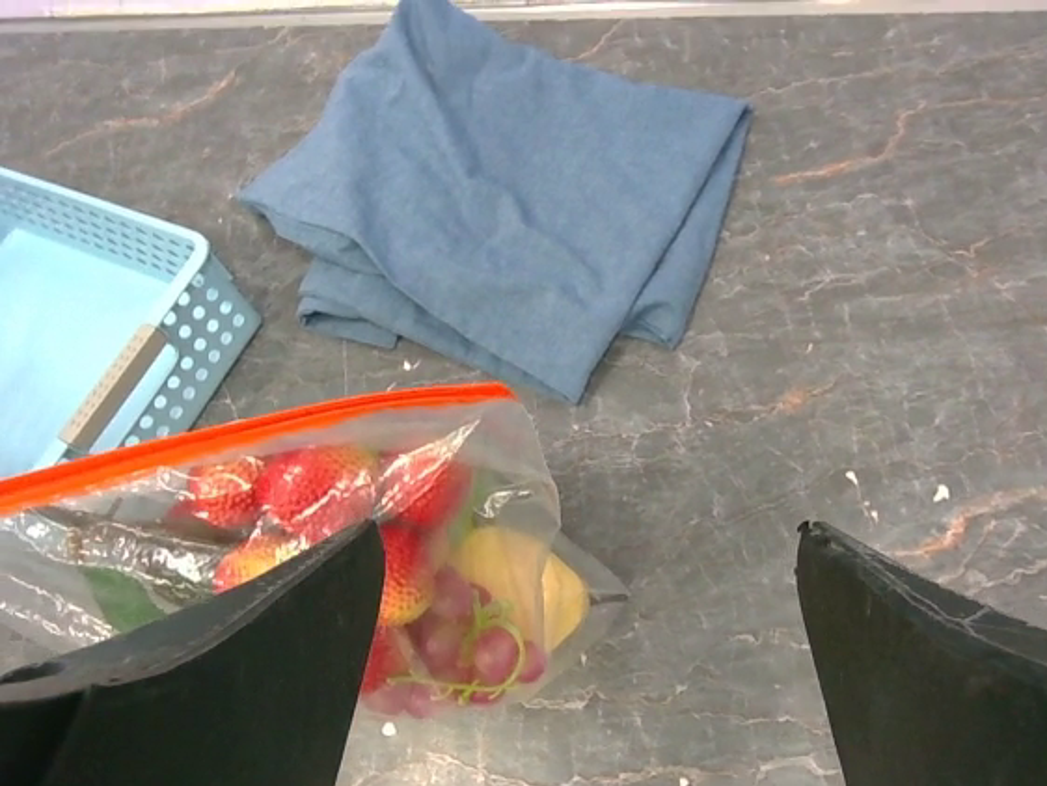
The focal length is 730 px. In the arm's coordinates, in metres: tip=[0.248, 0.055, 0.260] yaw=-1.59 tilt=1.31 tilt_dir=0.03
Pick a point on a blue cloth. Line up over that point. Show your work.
Blue cloth: pixel (503, 205)
Spot straight below the gripper: (669, 675)
Offset right in the picture ≈ -0.098 m
Offset up in the picture ≈ 0.301 m
Picture right, in the arm's axes = (cos(yaw), sin(yaw)) = (cos(-1.59), sin(-1.59)) = (-0.019, -1.000)
Picture up, in the arm's axes = (-sin(yaw), cos(yaw)) = (1.000, -0.019)
Move = offset right × picture right + offset up × picture up = -0.098 × (-0.019, -1.000) + 0.301 × (1.000, -0.019) = (0.303, 0.092) m
New position = tip + move = (0.248, 0.055) + (0.303, 0.092) = (0.551, 0.147) m
Distance to move = √(0.303² + 0.092²) = 0.317 m
Lined up before moving (within 0.02 m)? 0.317 ≥ 0.02, so no
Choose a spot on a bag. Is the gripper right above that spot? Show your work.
Bag: pixel (125, 535)
Spot straight below the gripper: (669, 675)
Offset right in the picture ≈ -0.176 m
Offset up in the picture ≈ 0.029 m
Picture right, in the arm's axes = (cos(yaw), sin(yaw)) = (cos(-1.59), sin(-1.59)) = (-0.019, -1.000)
Picture up, in the arm's axes = (-sin(yaw), cos(yaw)) = (1.000, -0.019)
Move = offset right × picture right + offset up × picture up = -0.176 × (-0.019, -1.000) + 0.029 × (1.000, -0.019) = (0.032, 0.175) m
New position = tip + move = (0.248, 0.055) + (0.032, 0.175) = (0.280, 0.230) m
Distance to move = √(0.032² + 0.175²) = 0.178 m
Lined up (within 0.02 m)? 0.178 ≥ 0.02, so no
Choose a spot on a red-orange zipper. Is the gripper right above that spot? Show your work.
Red-orange zipper: pixel (34, 488)
Spot straight below the gripper: (669, 675)
Offset right in the picture ≈ -0.195 m
Offset up in the picture ≈ 0.039 m
Picture right, in the arm's axes = (cos(yaw), sin(yaw)) = (cos(-1.59), sin(-1.59)) = (-0.019, -1.000)
Picture up, in the arm's axes = (-sin(yaw), cos(yaw)) = (1.000, -0.019)
Move = offset right × picture right + offset up × picture up = -0.195 × (-0.019, -1.000) + 0.039 × (1.000, -0.019) = (0.043, 0.194) m
New position = tip + move = (0.248, 0.055) + (0.043, 0.194) = (0.291, 0.249) m
Distance to move = √(0.043² + 0.194²) = 0.199 m
Lined up (within 0.02 m)? 0.199 ≥ 0.02, so no
